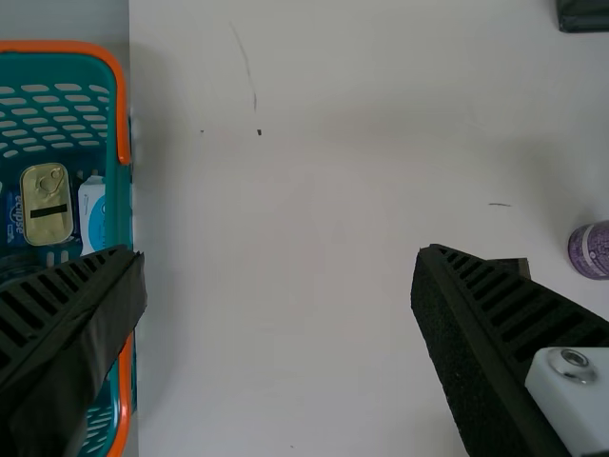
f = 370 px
What gripper opening do I need for the gold-lidded tin? Roughly is fine.
=> 6 cm
The basket or the gold-lidded tin: which one is farther away from the camera?
=> The gold-lidded tin
Please tell me how long the gold-lidded tin is. Roughly is fine.
=> 10 cm
